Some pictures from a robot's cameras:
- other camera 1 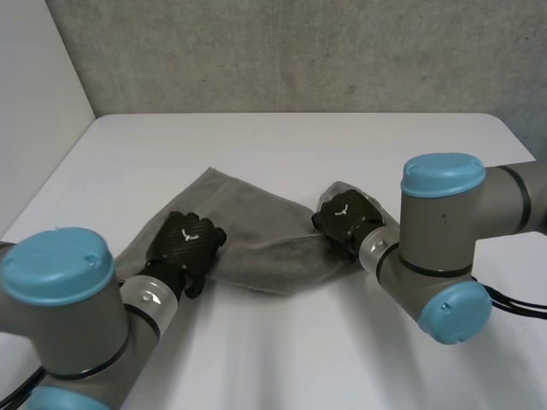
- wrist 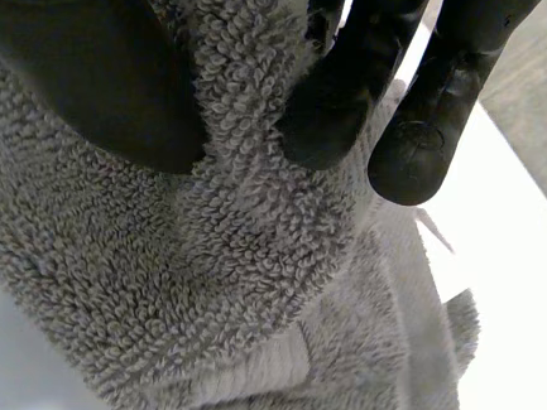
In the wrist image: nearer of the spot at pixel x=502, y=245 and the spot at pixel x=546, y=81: the spot at pixel x=502, y=245
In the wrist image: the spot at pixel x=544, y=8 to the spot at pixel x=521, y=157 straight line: 0.168 m
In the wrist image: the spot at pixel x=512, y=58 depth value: 0.597 m
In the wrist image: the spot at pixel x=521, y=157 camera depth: 0.599 m
